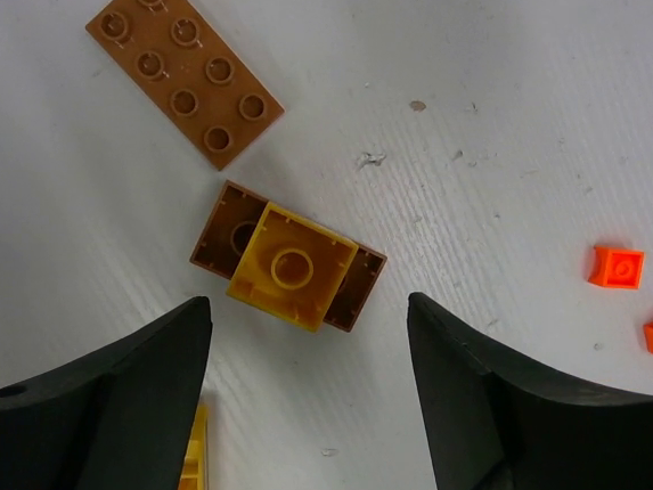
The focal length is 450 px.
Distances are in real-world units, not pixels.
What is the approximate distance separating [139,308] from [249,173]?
0.066 meters

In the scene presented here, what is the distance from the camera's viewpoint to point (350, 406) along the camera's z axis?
18.5cm

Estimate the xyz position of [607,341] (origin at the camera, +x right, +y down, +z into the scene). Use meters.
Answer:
(0.122, 0.042, 0.194)

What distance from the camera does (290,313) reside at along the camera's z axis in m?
0.144

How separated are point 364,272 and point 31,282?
12.3 cm

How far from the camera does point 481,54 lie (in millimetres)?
170

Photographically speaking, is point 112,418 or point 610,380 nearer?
point 112,418

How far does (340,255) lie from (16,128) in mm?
122

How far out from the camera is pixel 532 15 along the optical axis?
0.169 m

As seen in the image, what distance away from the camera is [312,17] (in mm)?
161

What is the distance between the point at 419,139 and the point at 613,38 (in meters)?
0.086

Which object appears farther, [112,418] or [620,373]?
[620,373]

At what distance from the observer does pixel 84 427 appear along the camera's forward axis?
0.070m

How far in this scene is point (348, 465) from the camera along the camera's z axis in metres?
0.189

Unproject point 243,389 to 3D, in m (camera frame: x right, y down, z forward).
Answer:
(-0.033, 0.058, 0.179)

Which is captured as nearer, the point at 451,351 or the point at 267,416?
the point at 451,351

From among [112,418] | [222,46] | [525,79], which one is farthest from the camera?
[525,79]

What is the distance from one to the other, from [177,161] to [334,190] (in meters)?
0.059

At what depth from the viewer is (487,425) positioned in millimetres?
76

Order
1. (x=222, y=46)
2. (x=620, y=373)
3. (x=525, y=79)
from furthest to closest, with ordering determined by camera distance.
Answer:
(x=620, y=373) > (x=525, y=79) > (x=222, y=46)

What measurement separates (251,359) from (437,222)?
3.58 inches

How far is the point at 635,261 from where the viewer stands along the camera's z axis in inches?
7.16

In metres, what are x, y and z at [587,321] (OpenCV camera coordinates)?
(0.112, 0.033, 0.191)
